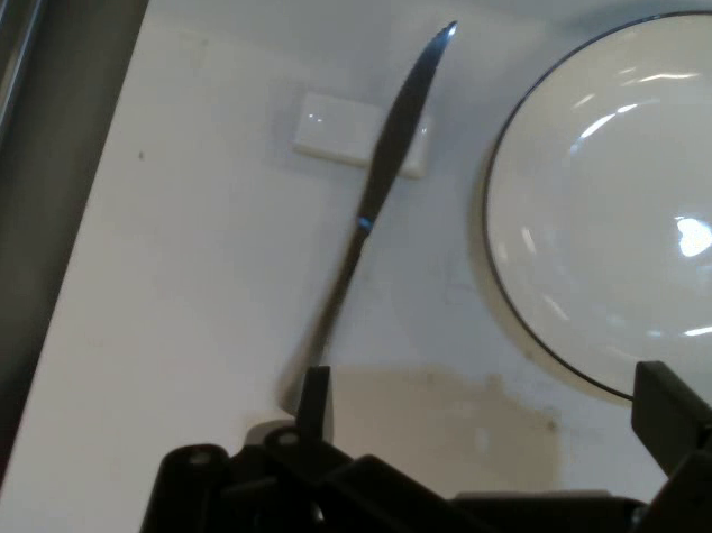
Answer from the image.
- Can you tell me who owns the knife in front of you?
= I can't tell who owns the knife just from looking at it.
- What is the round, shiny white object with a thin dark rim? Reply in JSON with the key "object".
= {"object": "plate"}
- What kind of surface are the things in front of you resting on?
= A flat white surface
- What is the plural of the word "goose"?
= Geese
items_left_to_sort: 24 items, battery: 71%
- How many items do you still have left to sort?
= I have 24 items left to sort.
- I need to know: is the knife at x=377, y=198 over 70 cm from the camera?
= no
